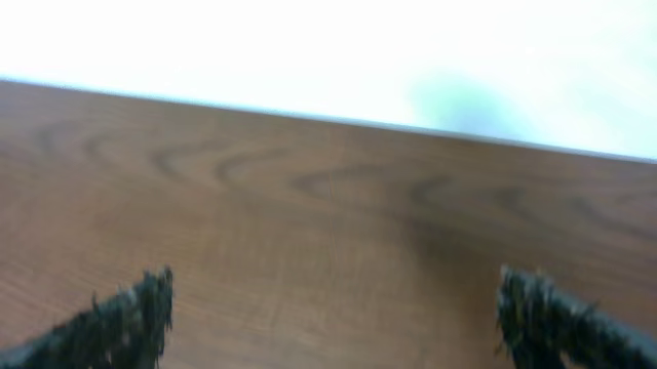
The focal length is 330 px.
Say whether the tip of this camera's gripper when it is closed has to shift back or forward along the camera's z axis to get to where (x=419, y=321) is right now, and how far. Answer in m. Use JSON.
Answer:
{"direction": "forward", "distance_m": 0.208}

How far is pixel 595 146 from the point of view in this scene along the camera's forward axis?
1.242 ft

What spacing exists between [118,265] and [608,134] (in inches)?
22.03

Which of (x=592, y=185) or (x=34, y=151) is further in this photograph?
(x=34, y=151)

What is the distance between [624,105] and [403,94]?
0.219m

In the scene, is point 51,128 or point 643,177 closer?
point 643,177

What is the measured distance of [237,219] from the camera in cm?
37.3

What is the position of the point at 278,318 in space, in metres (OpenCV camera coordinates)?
(-0.044, 0.128, 0.315)

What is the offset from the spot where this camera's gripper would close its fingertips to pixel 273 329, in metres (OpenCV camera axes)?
(-0.048, 0.102, 0.215)

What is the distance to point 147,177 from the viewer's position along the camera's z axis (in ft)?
1.359

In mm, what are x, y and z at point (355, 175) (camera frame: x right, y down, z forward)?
(35, -8, 389)

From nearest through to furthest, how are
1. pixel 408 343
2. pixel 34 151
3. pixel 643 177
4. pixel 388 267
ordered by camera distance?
1. pixel 408 343
2. pixel 388 267
3. pixel 643 177
4. pixel 34 151

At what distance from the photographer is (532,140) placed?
39.1cm

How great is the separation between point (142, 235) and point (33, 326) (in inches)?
5.06

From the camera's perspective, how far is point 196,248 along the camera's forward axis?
35.9cm

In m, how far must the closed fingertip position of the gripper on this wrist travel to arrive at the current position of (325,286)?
0.241

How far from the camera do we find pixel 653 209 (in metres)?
0.335

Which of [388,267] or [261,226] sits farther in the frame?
[261,226]

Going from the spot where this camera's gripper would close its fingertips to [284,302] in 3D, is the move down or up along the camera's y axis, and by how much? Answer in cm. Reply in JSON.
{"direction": "down", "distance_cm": 8.1}

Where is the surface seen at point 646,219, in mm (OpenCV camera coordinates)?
(321, 37, 330)

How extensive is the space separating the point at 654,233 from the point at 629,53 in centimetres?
17.5

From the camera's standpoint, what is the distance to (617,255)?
12.41 inches

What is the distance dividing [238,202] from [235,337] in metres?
0.144

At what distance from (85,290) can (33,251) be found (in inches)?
3.63

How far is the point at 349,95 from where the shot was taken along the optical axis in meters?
0.411

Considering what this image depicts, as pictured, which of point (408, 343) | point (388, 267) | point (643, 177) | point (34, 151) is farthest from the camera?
point (34, 151)

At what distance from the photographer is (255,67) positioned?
40.8 cm
